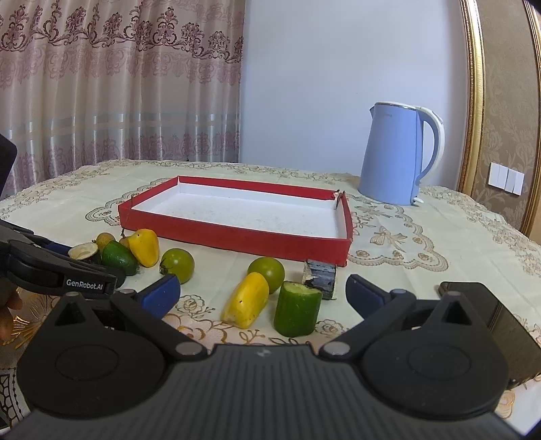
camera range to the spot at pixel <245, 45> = 1.287m.
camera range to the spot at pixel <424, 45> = 0.762m.
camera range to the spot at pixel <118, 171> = 0.657m.
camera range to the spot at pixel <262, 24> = 1.196m.
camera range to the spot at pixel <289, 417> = 0.035m.
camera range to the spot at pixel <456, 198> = 0.621m.
